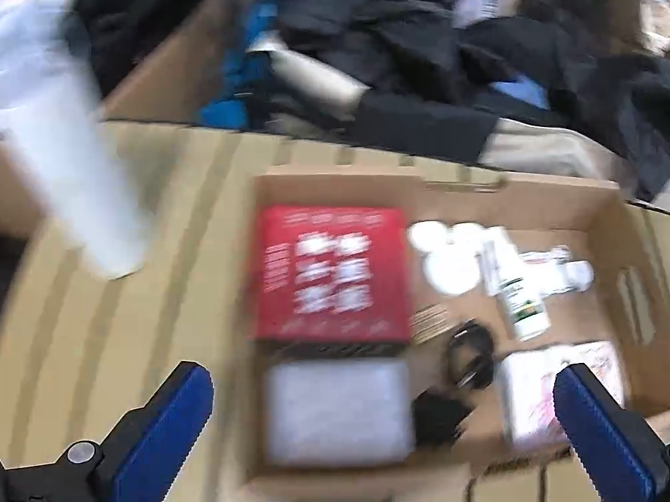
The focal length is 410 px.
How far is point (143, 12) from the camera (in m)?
0.373
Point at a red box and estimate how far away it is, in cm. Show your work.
Pixel: (330, 267)
Edges: (258, 273), (406, 276)
Size in the image = √((406 − 258)² + (276 − 273)²) = 148 px
Physical size ≈ 10.2 cm
Distance = focal length × physical size / size in the image = 410 × 10.2 / 148 = 28.3 cm
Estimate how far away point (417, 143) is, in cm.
45.7
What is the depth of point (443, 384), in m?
0.286
